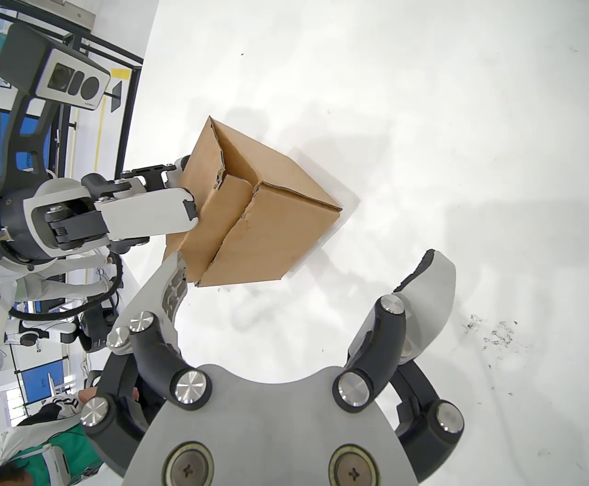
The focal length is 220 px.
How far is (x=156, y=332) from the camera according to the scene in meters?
0.074

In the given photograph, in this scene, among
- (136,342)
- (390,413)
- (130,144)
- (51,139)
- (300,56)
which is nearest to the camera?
(136,342)

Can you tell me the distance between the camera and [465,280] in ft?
0.409

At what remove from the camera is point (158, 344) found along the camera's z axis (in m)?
0.070

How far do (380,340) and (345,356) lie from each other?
0.129m

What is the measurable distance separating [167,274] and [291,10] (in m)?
0.249

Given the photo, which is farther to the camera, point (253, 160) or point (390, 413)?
point (390, 413)

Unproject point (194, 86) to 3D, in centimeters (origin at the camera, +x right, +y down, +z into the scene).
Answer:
(-11.9, -19.6, 28.7)

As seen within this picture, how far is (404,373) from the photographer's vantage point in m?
0.075

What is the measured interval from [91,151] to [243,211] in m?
3.840

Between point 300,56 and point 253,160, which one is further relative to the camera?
point 300,56

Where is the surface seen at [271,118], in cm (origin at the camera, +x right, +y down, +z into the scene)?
(-1.2, -11.1, 21.0)

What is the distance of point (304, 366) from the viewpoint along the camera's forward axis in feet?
0.654

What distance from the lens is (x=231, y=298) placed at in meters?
0.259

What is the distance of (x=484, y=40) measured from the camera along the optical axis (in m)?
0.111

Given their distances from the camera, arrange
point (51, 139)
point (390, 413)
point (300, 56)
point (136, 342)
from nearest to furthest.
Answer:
point (136, 342) < point (390, 413) < point (300, 56) < point (51, 139)

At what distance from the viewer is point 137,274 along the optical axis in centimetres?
42.4

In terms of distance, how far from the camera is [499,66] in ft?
0.355

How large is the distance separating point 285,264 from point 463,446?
0.567 feet

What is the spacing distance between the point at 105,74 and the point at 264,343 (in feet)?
0.883

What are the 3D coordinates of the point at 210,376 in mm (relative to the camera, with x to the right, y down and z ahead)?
(-21, 41, 62)

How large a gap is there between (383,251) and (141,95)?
0.480 m

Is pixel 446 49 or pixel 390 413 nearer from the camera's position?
pixel 446 49
